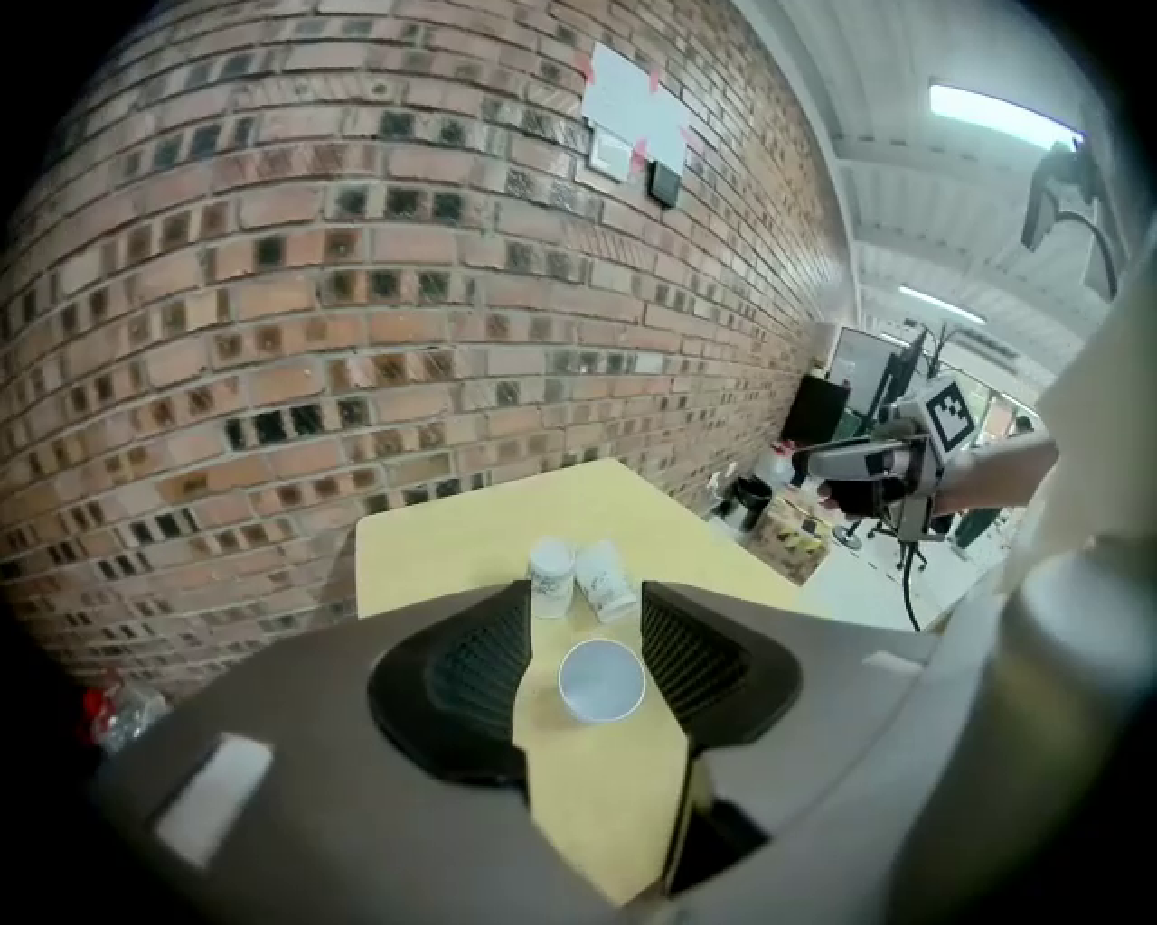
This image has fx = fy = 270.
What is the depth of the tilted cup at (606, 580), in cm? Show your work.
Real span ≈ 6.2 cm
Edge pixels: (580, 590), (626, 573)
Apparent span = √((626 - 580)² + (590 - 573)²) = 49 px
Depth = focal length · real span / apparent span = 270 · 6.2 / 49 = 34.2 cm
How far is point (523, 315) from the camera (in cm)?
43.9
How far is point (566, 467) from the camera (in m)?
0.673
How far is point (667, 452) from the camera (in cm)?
95.8
